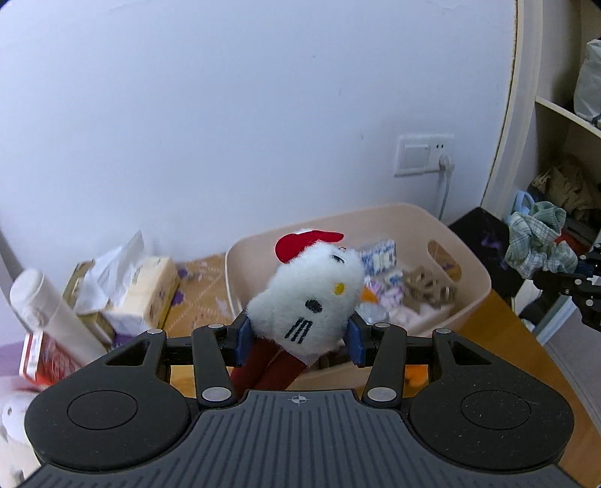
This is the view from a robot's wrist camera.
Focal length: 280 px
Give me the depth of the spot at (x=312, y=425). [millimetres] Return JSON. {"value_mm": 51}
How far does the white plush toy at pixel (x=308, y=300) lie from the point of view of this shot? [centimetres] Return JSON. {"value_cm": 12.3}
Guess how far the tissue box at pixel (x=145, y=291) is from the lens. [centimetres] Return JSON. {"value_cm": 36.0}
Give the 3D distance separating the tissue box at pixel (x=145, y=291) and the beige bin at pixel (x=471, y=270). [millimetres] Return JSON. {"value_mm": 454}
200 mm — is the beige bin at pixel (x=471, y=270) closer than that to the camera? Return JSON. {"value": false}
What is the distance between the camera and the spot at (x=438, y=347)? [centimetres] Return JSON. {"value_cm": 8.1}
